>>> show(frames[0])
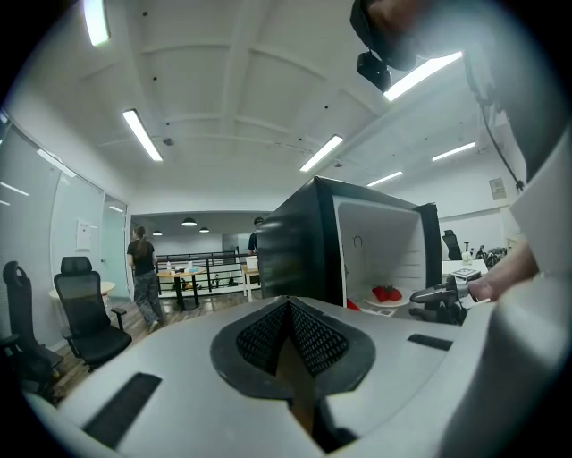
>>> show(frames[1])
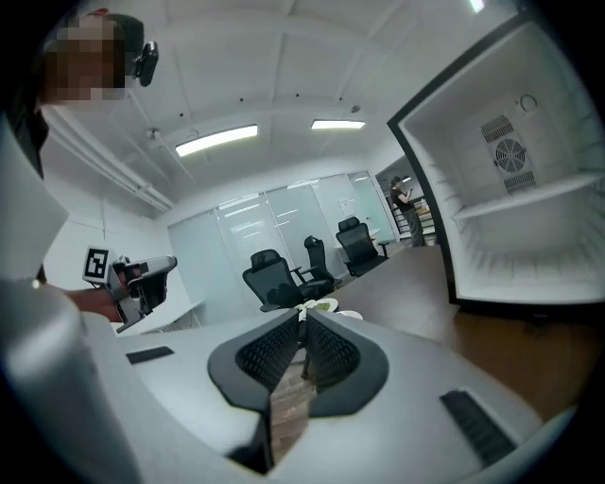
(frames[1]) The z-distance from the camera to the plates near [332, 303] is 23.3 inches.
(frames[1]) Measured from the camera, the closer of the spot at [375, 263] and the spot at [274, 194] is the spot at [375, 263].
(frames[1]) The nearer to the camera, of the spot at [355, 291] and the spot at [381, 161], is the spot at [355, 291].
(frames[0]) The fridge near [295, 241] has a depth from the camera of 7.9 inches.
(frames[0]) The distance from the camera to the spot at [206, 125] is 88.4 inches.
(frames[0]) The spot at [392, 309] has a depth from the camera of 10.4 inches.
